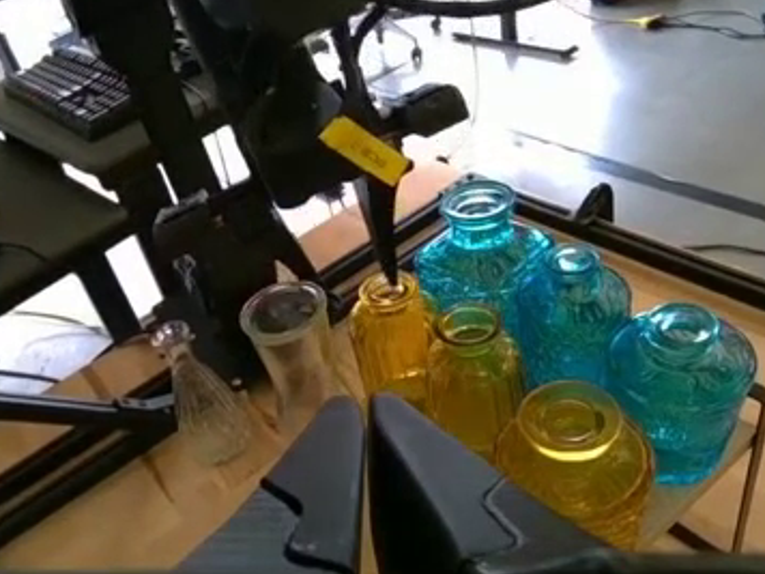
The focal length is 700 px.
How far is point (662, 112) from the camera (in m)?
2.586
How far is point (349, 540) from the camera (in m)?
0.063
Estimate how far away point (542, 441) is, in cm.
31.9
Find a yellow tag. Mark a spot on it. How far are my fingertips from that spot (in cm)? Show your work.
Where the fingertips would meet: at (362, 421), depth: about 10.9 cm
Yellow tag: at (362, 145), depth: about 33.7 cm
Ahead = object depth - fingertip depth = 33.7 - 10.9 = 22.8 cm
Right of the fingertips: about 2.2 cm
Down from the fingertips: about -9.4 cm
Distance = sqrt(ahead^2 + right^2 + down^2) = sqrt(22.8^2 + 2.2^2 + (-9.4)^2) = 24.8 cm
